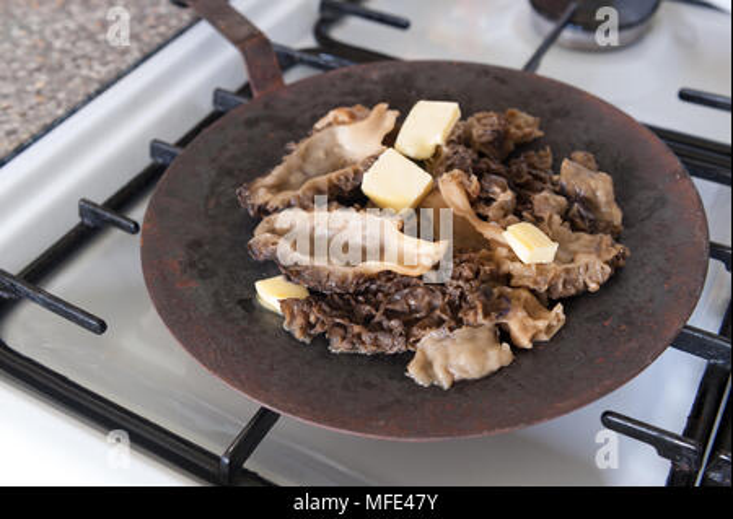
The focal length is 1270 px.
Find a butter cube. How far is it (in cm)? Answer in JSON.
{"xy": [396, 181], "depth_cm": 54.0}
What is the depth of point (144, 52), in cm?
68.3
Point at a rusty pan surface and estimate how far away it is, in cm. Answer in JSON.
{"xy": [377, 384], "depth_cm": 49.9}
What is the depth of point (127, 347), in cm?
57.2
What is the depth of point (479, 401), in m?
0.491
